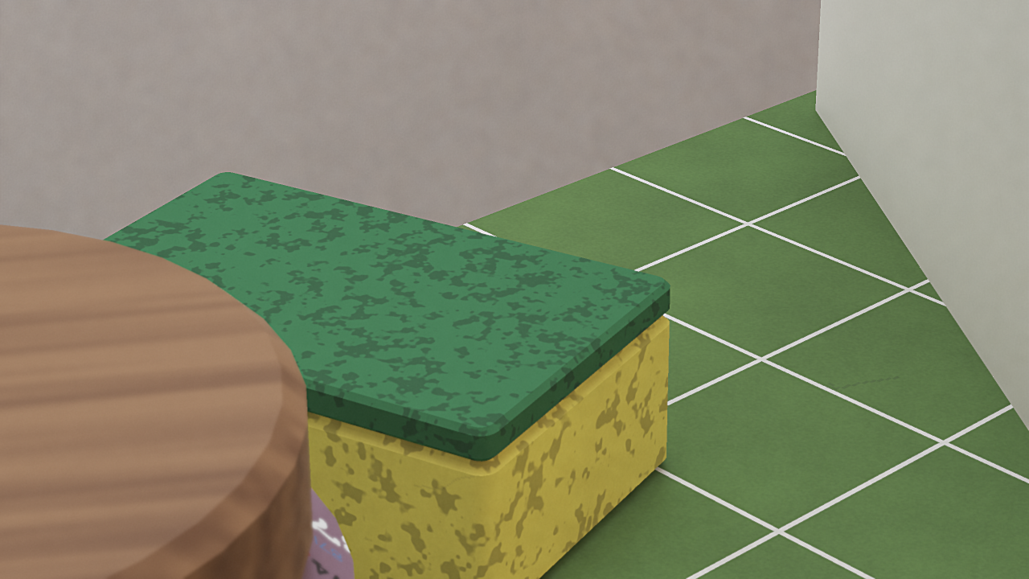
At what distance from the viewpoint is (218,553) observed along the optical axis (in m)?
0.18

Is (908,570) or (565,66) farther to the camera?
(565,66)

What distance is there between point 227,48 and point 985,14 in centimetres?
38.1

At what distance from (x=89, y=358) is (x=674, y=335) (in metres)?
0.28

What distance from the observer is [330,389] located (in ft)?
1.27

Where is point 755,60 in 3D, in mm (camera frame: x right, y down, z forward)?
(96, -91, 977)

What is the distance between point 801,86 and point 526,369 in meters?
0.63

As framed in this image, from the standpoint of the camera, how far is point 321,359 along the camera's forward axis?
0.40 metres

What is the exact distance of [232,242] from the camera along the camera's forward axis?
436 mm

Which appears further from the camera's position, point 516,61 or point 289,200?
point 516,61

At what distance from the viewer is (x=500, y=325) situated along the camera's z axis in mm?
406

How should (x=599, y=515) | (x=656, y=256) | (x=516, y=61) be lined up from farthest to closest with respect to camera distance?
(x=516, y=61)
(x=656, y=256)
(x=599, y=515)

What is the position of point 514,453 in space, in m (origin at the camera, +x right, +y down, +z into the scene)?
(0.000, 0.026, 0.383)

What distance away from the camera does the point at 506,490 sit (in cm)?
38.3

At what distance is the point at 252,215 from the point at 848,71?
0.554 ft

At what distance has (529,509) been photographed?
39.1 centimetres

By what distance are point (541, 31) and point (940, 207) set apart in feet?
1.34

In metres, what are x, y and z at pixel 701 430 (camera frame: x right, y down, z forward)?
(0.034, 0.026, 0.448)

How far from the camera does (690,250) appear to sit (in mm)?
517

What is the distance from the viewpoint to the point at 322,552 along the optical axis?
0.21m

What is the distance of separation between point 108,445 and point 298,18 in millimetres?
621

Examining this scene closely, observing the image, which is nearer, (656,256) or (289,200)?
(289,200)

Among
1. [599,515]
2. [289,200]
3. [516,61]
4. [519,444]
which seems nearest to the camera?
[519,444]
